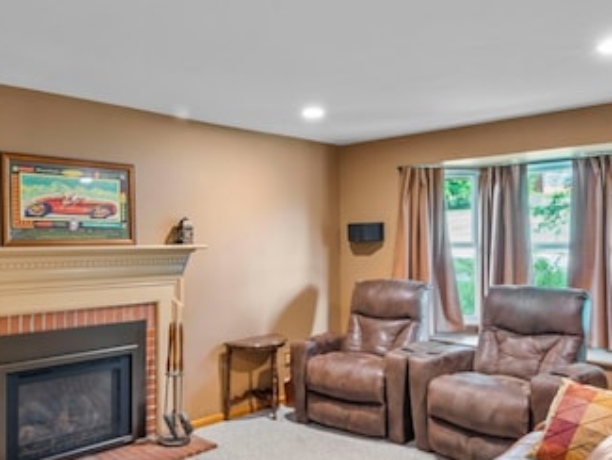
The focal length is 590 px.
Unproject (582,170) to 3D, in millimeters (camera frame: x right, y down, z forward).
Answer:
(2149, -468, 4988)

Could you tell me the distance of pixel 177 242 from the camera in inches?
170

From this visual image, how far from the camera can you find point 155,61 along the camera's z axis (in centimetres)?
300

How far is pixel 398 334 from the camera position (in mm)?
4899

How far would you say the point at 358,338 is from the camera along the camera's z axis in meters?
5.05

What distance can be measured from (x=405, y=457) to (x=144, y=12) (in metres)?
3.20

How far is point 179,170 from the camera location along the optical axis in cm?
438

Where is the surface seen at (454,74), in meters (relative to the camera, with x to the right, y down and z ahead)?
(0.83, -0.88, 3.50)

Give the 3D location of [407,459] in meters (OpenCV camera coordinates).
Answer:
(0.65, 1.51, 3.99)

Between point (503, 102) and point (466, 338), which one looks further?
point (466, 338)

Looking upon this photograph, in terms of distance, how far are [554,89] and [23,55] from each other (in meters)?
3.16

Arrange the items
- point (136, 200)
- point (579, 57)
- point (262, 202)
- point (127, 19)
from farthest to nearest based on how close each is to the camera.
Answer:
point (262, 202)
point (136, 200)
point (579, 57)
point (127, 19)

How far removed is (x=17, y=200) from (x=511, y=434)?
3272 millimetres

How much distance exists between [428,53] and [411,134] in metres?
2.39

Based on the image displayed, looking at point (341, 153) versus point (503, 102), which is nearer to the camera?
point (503, 102)

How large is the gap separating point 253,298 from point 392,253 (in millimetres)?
1431

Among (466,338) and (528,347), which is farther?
(466,338)

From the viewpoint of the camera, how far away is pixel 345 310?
234 inches

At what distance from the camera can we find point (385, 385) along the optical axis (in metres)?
4.31

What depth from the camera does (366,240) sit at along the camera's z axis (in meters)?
5.68

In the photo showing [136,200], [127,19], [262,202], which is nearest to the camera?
[127,19]

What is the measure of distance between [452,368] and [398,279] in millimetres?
1105

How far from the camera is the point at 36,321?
3.47 meters
